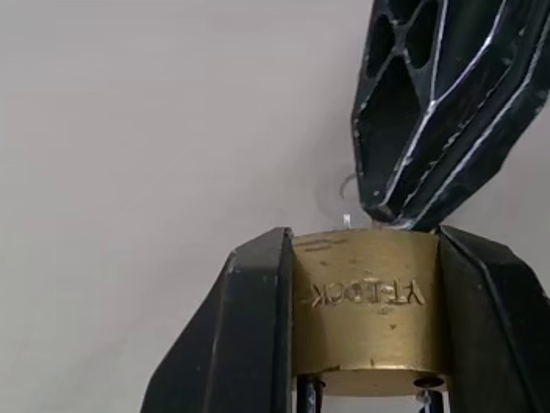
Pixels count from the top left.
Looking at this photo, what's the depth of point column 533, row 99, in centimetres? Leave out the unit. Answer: 9.6
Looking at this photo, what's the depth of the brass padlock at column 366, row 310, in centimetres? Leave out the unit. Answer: 8.7
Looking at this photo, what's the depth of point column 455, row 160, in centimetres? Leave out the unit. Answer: 9.7
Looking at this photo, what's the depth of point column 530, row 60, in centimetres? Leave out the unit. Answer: 9.7
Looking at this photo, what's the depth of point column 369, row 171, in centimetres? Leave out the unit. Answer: 10.1
